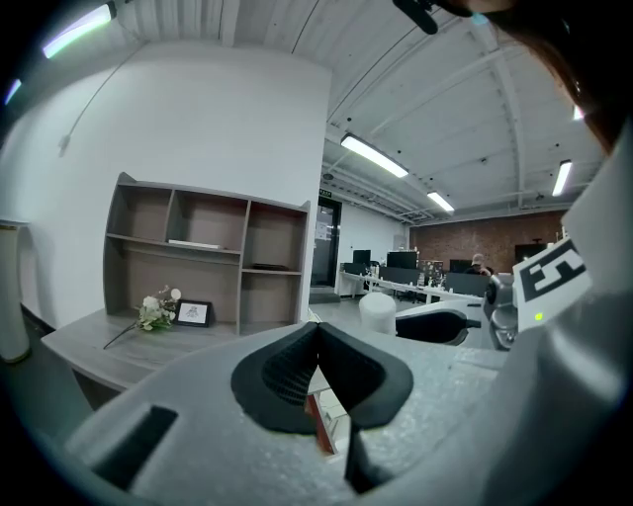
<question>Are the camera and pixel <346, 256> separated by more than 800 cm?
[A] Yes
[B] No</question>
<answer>B</answer>
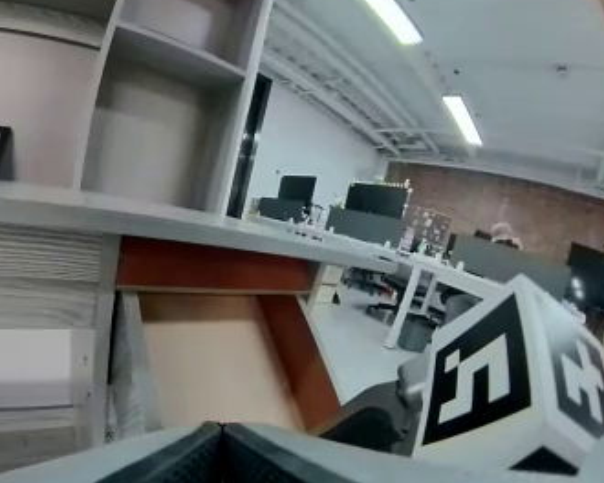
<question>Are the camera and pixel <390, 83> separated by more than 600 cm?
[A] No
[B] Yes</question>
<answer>A</answer>
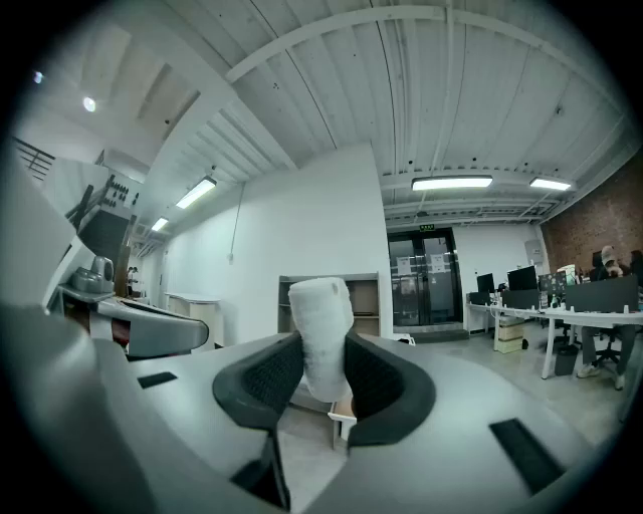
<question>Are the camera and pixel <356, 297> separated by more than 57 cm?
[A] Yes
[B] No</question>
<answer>A</answer>
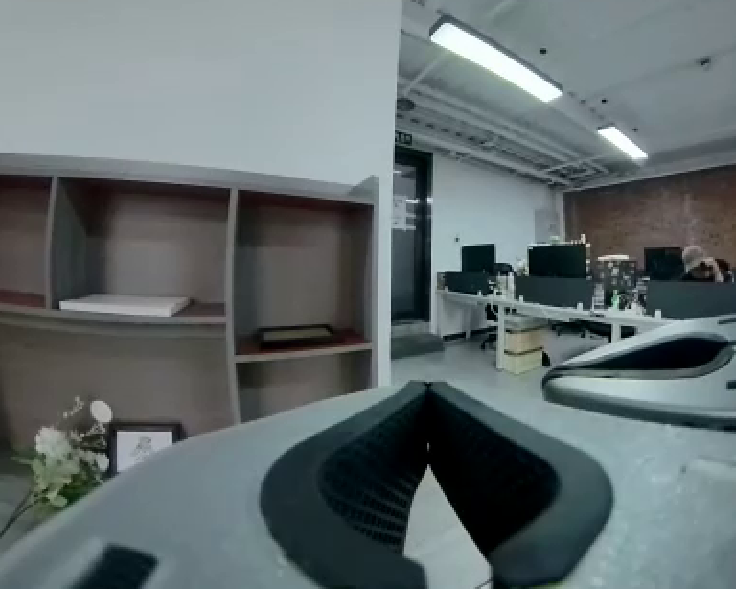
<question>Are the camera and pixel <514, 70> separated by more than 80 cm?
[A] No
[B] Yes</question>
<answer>B</answer>
